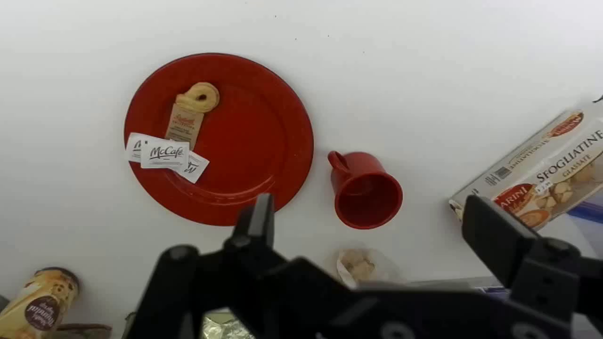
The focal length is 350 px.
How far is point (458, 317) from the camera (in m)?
0.087
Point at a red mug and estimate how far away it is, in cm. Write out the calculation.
Location: (366, 191)
Edge pixels: (361, 152), (372, 228)
Size in the image = √((372 - 361)² + (228 - 152)²) = 77 px
Real size ≈ 11.0 cm
Distance from the camera = focal length · real size / size in the image = 350 · 11.0 / 77 = 50.0 cm
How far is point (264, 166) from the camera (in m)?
0.515
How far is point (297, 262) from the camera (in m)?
0.097
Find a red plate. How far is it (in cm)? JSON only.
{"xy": [247, 141], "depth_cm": 49.6}
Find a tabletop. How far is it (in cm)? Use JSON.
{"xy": [405, 76], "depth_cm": 47.1}
